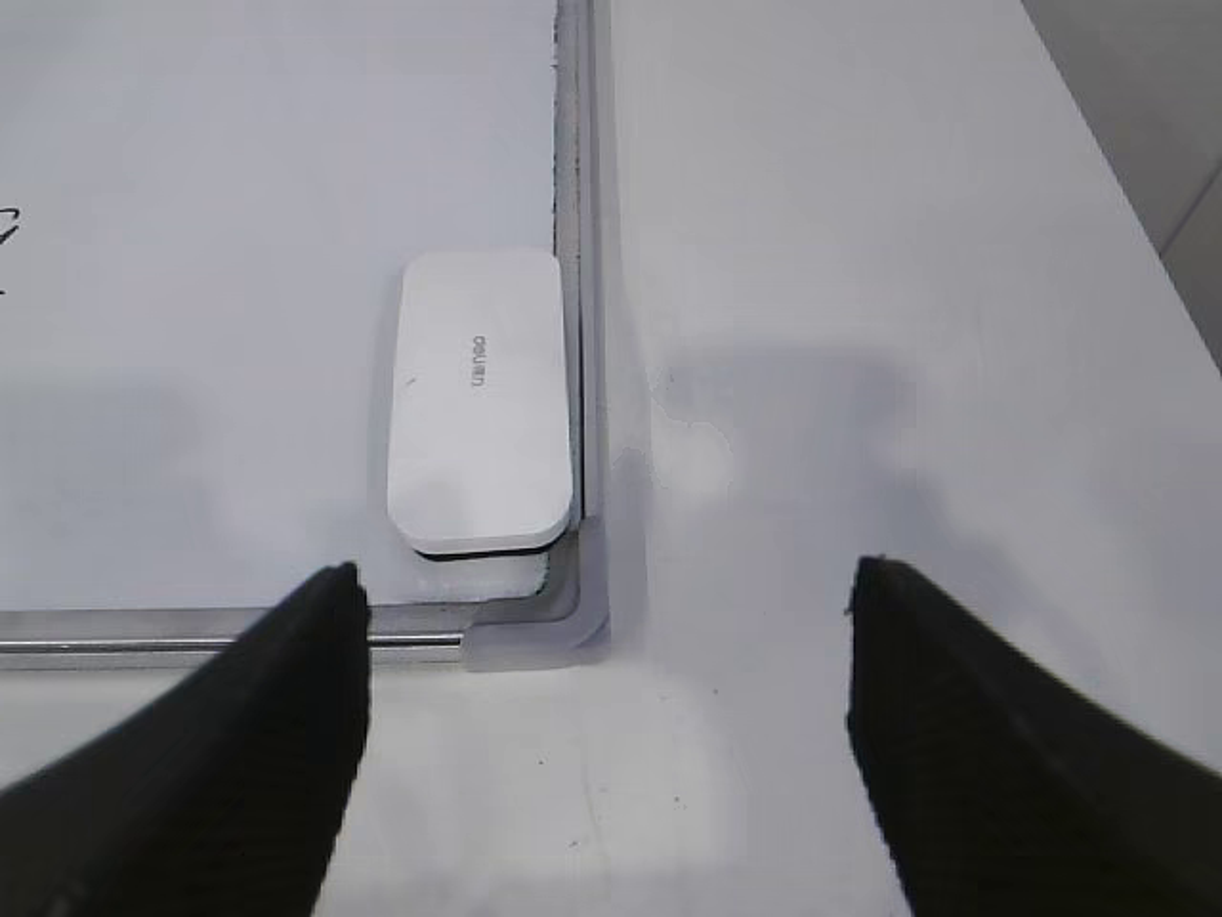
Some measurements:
Operator: What's the z-distance of the white eraser from the camera?
Robot: 31.3 cm
Operator: Set the gripper width for the white eraser: how wide is it?
Robot: 6.1 cm
